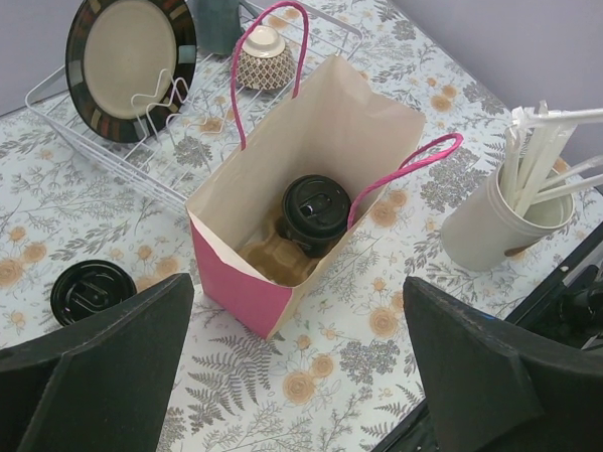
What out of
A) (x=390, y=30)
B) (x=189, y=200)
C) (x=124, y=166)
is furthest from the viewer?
(x=390, y=30)

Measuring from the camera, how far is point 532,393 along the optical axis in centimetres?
6.7

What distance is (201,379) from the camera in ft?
1.59

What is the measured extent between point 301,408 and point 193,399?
13.3 centimetres

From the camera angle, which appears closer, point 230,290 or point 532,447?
point 532,447

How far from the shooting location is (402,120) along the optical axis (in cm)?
37.7

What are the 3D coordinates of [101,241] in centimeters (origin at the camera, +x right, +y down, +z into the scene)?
(-27.8, 2.1, 54.5)

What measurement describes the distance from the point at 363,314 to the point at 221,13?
52.6 centimetres

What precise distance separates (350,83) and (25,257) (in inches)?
18.68

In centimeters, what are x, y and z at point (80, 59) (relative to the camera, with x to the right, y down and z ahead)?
(-26.1, -19.6, 46.6)

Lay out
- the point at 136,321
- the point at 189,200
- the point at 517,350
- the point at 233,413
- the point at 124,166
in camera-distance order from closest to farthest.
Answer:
the point at 517,350 < the point at 136,321 < the point at 189,200 < the point at 233,413 < the point at 124,166

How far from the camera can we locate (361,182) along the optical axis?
0.48m

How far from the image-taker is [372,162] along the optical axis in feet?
1.45

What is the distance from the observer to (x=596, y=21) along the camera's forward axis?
629mm

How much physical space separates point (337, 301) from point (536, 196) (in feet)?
0.99

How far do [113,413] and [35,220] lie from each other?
1.850ft

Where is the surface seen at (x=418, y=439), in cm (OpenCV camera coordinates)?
(14.8, 27.1, 49.0)

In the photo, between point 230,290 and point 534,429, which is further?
point 230,290

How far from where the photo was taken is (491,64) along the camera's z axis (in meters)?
0.79

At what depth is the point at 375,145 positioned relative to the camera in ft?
1.38

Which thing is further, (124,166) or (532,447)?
(124,166)

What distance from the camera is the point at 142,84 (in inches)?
22.34

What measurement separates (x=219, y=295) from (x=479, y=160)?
51.8 centimetres
